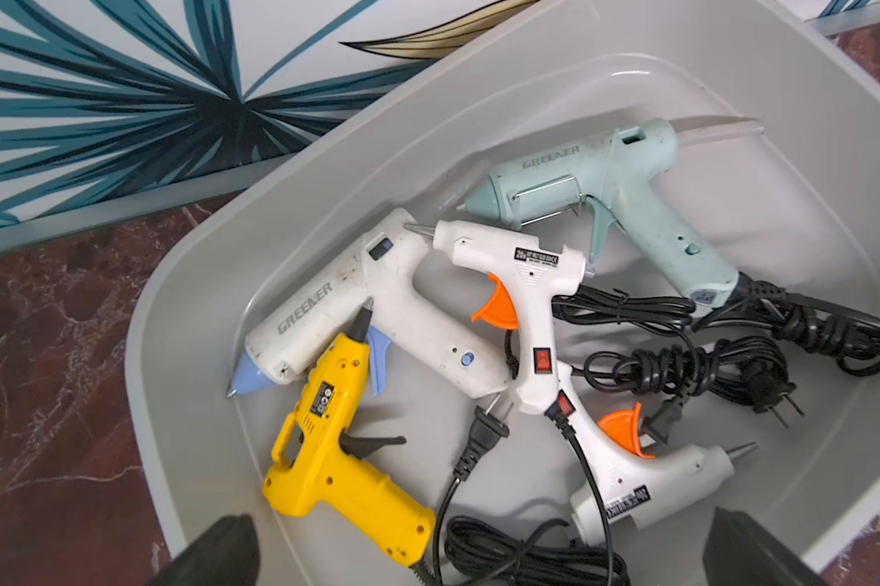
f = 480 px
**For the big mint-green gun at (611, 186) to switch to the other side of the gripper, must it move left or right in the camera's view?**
Left.

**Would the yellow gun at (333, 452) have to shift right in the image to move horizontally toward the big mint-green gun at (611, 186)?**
Yes.

